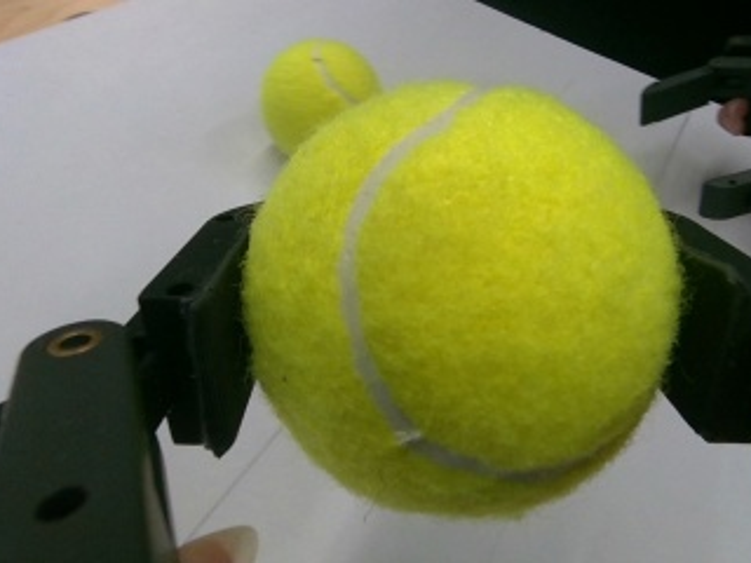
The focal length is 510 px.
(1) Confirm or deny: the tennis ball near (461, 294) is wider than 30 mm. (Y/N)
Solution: Y.
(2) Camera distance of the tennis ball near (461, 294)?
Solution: 66 mm.
